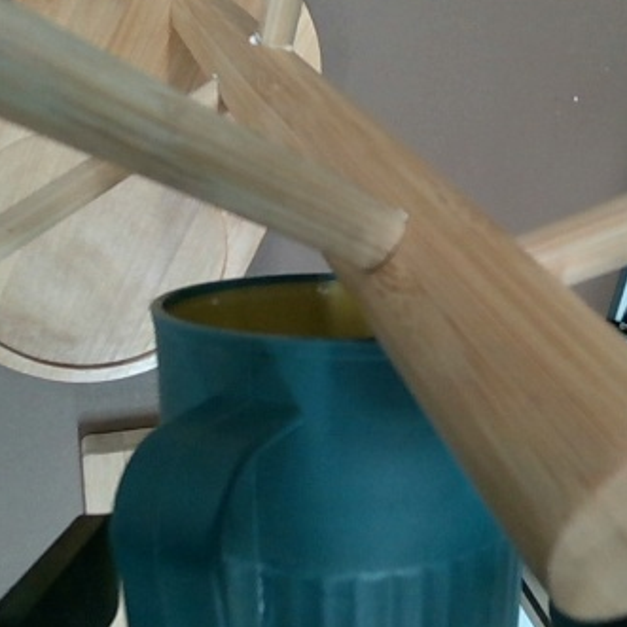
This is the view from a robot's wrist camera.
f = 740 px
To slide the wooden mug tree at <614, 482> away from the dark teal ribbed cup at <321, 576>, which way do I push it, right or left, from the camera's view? right
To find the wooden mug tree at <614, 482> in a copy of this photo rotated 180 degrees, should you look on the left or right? left
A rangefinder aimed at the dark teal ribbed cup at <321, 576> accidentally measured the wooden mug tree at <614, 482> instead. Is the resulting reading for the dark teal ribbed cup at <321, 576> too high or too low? too low
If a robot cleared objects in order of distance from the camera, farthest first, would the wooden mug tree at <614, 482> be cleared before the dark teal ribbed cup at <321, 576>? no
